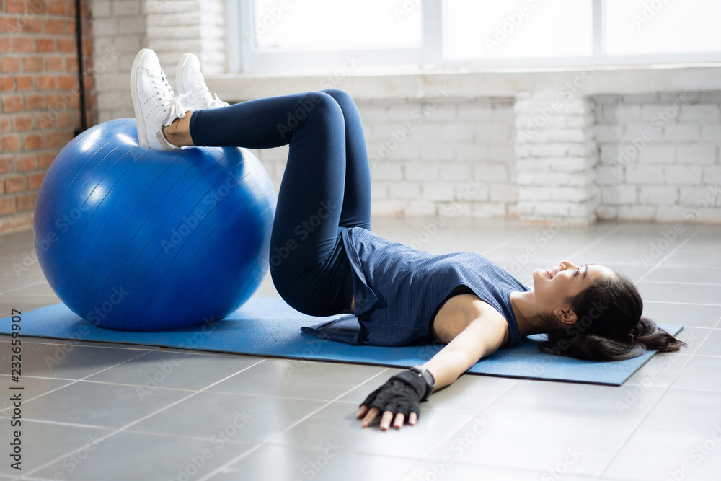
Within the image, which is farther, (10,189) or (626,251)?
(10,189)

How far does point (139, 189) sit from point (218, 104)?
1.42 feet

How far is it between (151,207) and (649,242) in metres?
2.69

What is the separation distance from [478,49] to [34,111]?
2.83 meters

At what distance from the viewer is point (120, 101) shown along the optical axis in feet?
18.8

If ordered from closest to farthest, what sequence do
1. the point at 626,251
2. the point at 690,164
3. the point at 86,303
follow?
the point at 86,303 → the point at 626,251 → the point at 690,164

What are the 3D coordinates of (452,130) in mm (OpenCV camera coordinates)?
(581, -692, 5254)

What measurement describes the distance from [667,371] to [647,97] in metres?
2.92

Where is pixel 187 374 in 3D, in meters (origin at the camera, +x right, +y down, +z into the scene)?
(-0.48, 0.37, 2.30)

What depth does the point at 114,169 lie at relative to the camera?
2.53 m

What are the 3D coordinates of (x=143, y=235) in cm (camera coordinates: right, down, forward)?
(-65, -2, 249)

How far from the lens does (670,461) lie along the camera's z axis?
1642 millimetres

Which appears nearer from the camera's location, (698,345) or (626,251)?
(698,345)

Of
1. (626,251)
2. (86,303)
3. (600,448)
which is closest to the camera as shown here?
(600,448)

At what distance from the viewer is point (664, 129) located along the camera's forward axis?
15.5 ft

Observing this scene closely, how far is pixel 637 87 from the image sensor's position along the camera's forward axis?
4551mm

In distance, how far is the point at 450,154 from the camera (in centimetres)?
527

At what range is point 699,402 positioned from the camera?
1.98 m

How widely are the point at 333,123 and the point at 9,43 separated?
3.39m

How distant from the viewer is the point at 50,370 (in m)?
2.38

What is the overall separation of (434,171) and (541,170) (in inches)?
29.3

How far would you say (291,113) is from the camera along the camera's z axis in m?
2.46

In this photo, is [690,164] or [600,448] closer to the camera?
[600,448]
